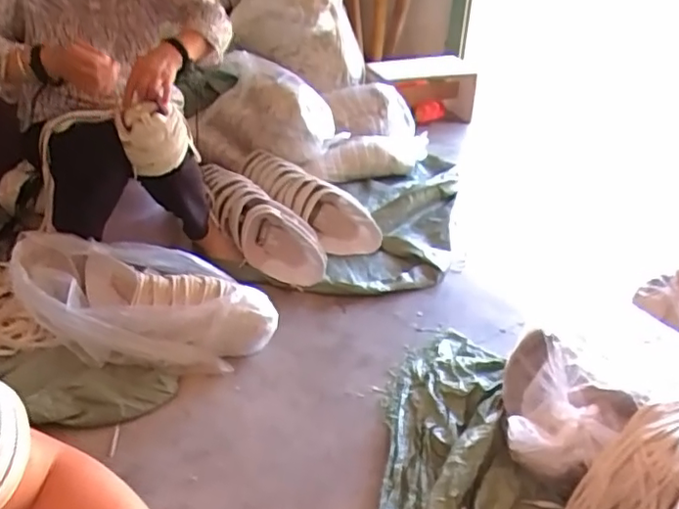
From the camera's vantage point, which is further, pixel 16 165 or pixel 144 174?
pixel 16 165

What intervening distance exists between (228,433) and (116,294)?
0.397m

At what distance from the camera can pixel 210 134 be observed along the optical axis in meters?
1.596

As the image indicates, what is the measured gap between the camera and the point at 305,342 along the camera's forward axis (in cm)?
123.7

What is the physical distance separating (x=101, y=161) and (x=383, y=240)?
0.671m

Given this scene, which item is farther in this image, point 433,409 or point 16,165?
point 16,165

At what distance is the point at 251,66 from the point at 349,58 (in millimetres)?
428

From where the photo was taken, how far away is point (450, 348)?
47.55 inches

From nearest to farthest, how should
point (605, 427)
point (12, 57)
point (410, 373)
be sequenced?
1. point (605, 427)
2. point (12, 57)
3. point (410, 373)

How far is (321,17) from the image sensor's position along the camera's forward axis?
5.294 ft

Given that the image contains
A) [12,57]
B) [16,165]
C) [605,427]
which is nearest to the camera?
[605,427]

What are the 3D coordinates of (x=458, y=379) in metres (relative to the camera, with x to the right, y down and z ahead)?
(0.228, 0.239, 1.113)

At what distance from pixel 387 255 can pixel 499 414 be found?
1.682 feet

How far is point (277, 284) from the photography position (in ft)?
4.454

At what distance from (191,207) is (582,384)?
822 millimetres

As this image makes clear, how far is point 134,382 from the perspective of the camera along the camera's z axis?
107.7 cm

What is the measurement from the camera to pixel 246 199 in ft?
4.448

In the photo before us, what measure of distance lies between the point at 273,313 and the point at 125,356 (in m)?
0.291

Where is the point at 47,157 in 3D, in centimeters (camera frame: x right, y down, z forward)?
(-58.8, -19.6, 116.9)

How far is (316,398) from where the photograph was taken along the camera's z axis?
111.9cm

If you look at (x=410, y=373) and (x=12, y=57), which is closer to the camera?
(x=12, y=57)

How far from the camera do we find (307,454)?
1028 mm

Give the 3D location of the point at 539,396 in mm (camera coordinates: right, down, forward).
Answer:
(334, 238, 969)
